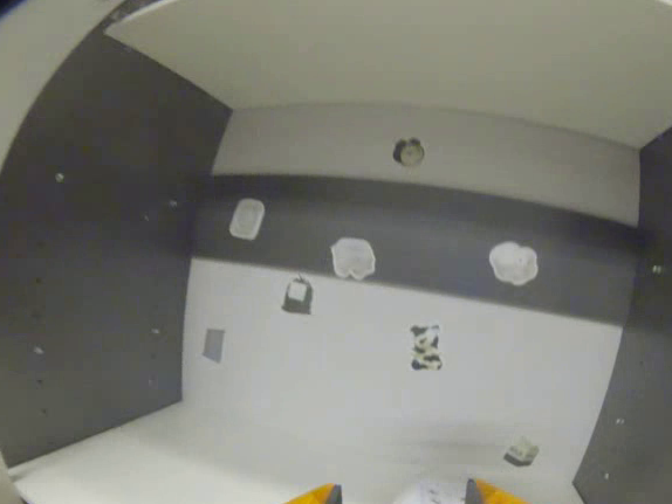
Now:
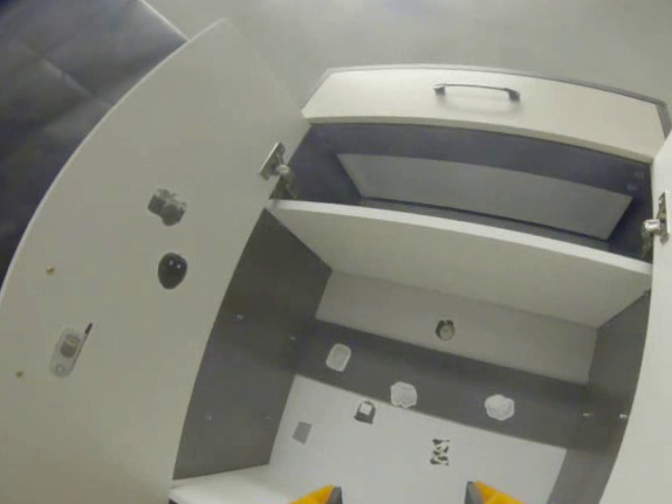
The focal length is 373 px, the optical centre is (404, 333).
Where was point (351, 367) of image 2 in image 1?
[268, 230]
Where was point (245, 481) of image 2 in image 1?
[142, 435]
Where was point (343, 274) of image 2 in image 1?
[247, 110]
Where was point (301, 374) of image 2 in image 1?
[199, 257]
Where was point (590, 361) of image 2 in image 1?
[638, 197]
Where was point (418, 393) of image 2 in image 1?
[377, 253]
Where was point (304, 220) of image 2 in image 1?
[163, 26]
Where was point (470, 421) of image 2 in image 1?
[465, 290]
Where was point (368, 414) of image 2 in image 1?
[302, 299]
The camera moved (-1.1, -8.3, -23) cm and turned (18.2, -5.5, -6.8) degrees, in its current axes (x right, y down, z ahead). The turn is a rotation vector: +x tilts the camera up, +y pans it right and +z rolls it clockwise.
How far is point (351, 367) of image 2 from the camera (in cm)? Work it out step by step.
In image 1: (268, 230)
Lens distortion: too large to triangulate
Depth by eye ≈ 64.5 cm
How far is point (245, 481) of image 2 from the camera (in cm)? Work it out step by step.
In image 1: (142, 435)
Lens distortion: too large to triangulate
Depth by eye ≈ 51.5 cm
